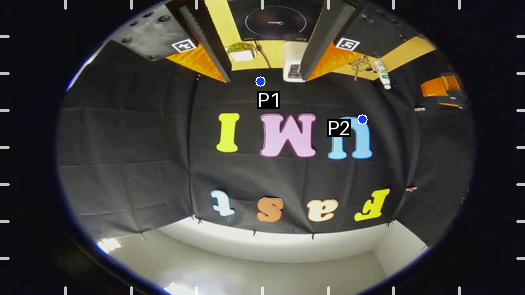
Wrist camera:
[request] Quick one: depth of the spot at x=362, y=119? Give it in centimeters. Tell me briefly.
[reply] Depth: 76.8 cm.
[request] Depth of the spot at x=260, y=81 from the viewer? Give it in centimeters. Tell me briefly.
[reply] Around 88.0 cm.
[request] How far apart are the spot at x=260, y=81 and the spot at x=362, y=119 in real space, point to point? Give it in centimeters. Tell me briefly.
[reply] Approximately 76.0 cm.
